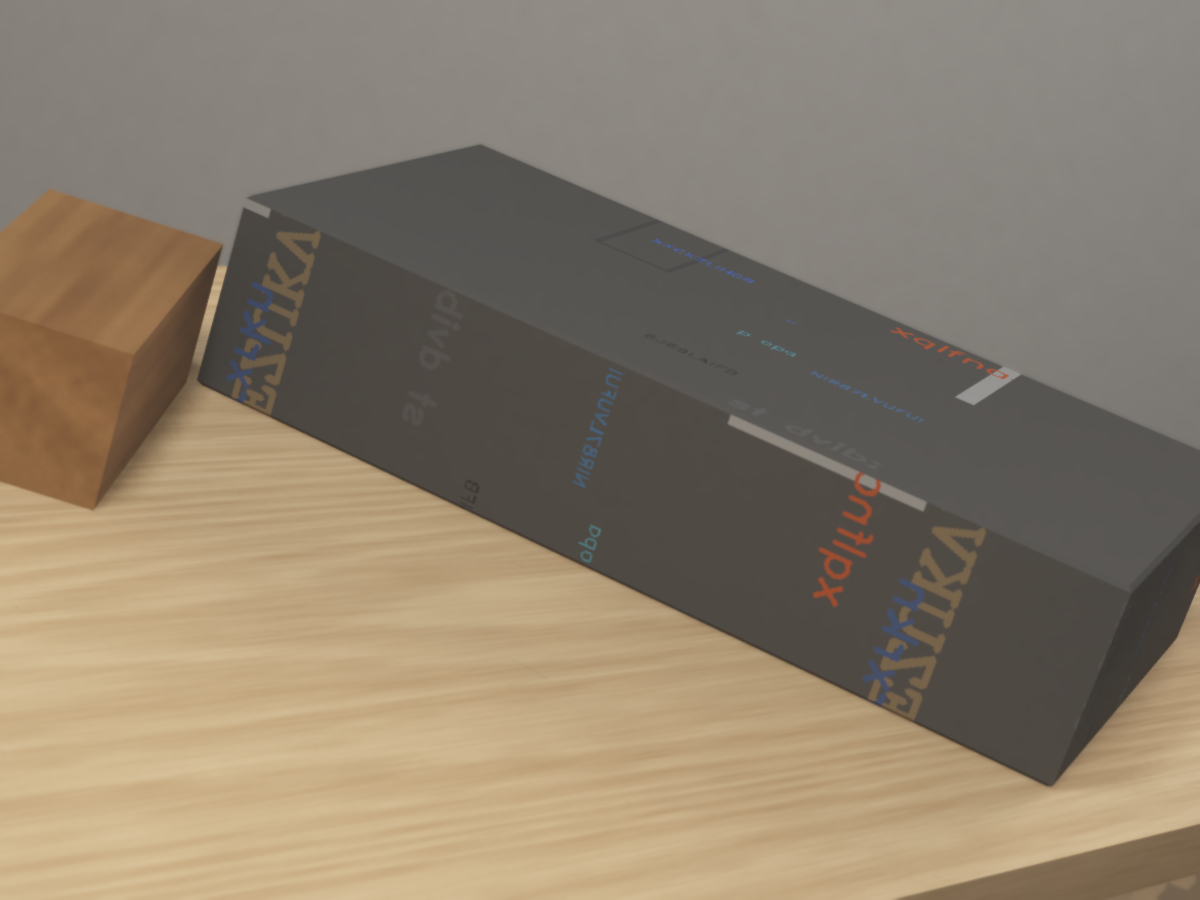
Along the optical axis, the surface at (14, 199) is offset behind the box at pixel (723, 442) by 333.8 cm.
Of the surface at (1175, 428) and the surface at (733, 680), the camera is closer to the surface at (733, 680).
The block at pixel (92, 340) is at a depth of 40.6 cm.
In camera coordinates, the surface at (511, 787) has a depth of 37.2 cm.
